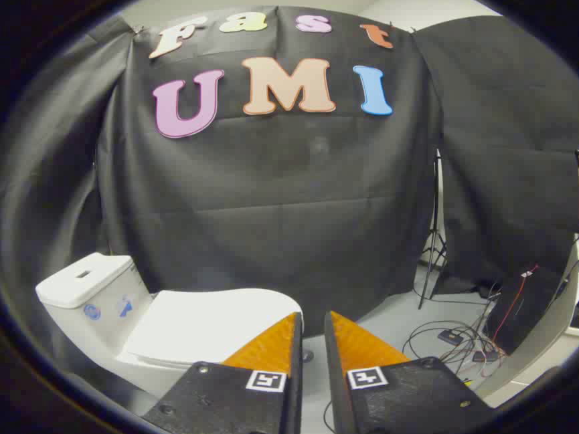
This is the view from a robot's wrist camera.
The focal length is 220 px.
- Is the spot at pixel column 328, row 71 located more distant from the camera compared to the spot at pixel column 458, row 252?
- No.
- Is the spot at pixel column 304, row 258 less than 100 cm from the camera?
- Yes.
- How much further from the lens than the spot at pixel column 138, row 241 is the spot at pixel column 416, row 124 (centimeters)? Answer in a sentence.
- Along the optical axis, the spot at pixel column 416, row 124 is offset behind the spot at pixel column 138, row 241 by 11.0 cm.
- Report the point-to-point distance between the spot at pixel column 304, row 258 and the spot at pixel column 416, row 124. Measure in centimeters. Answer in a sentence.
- The distance from the spot at pixel column 304, row 258 to the spot at pixel column 416, row 124 is 81.8 cm.
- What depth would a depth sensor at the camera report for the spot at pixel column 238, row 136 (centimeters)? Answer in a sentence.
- Measured from the camera, the spot at pixel column 238, row 136 is 67.8 cm away.
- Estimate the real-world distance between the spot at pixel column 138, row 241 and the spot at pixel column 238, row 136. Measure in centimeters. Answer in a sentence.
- The 3D distance between the spot at pixel column 138, row 241 and the spot at pixel column 238, row 136 comes to 56.2 cm.
